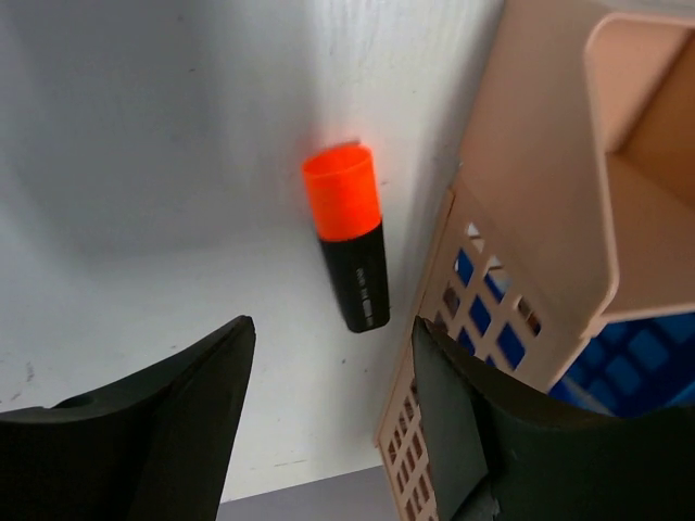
Prompt: Camera distance of the orange-capped black marker? Answer in cm.
Response: about 17.7cm

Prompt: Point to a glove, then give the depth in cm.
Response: I can't spot any glove.

